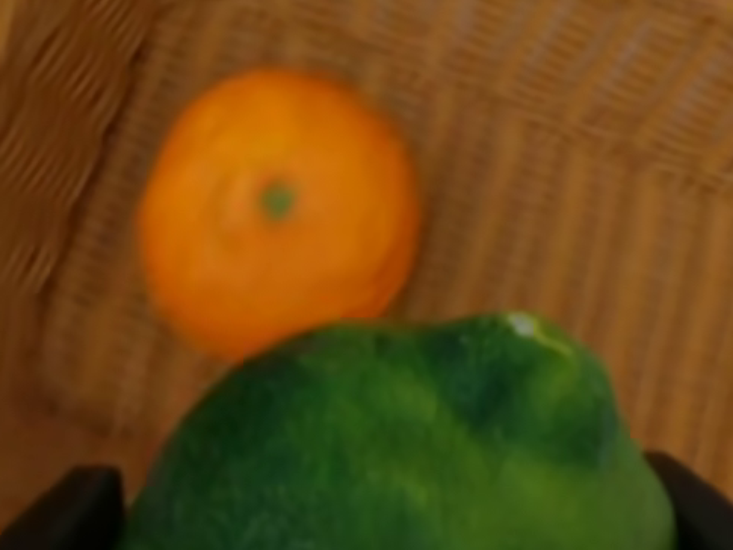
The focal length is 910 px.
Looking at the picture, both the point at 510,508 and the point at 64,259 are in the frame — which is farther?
the point at 64,259

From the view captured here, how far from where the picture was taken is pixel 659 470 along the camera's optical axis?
10.8cm

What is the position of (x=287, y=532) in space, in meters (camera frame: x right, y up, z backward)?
(-0.007, -0.023, -0.082)

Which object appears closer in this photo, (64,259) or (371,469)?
(371,469)

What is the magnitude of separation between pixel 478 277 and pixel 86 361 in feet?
0.37

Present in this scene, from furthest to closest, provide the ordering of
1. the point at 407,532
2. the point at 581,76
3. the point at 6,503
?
the point at 581,76, the point at 6,503, the point at 407,532

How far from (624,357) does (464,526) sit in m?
0.20

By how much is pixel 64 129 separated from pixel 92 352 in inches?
2.42

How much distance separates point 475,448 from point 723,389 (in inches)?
8.49

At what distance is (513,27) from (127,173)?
116 millimetres

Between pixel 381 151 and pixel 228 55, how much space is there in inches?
2.72

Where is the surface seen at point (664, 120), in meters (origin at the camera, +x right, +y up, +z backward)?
(0.087, 0.045, -0.272)

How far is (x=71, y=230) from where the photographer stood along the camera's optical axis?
0.26 metres

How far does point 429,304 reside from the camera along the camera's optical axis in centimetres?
26.7

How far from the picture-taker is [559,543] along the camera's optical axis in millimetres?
84

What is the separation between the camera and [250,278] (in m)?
0.22

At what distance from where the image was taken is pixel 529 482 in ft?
0.28

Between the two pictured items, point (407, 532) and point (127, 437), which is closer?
point (407, 532)

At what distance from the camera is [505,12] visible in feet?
0.82

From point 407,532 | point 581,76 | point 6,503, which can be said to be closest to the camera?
point 407,532

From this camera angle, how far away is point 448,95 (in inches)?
11.00

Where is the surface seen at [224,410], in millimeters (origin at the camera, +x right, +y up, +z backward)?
(-15, -14, -93)

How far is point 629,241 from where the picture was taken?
28.0cm
